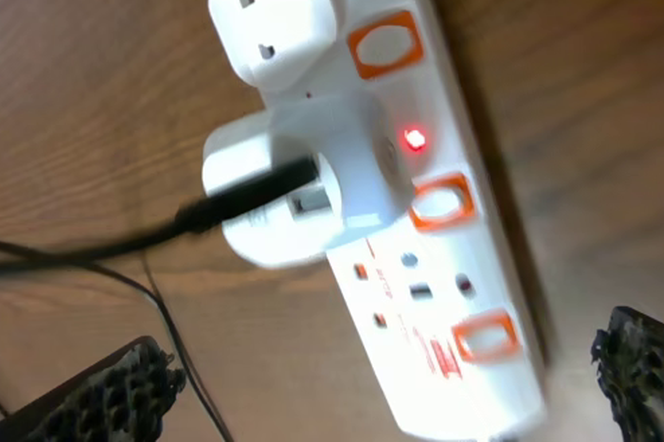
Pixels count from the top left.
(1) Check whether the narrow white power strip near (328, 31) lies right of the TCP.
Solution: no
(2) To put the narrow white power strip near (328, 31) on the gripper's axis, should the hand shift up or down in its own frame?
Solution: Go up.
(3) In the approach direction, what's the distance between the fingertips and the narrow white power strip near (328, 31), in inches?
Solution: The narrow white power strip near (328, 31): 3.0 inches.
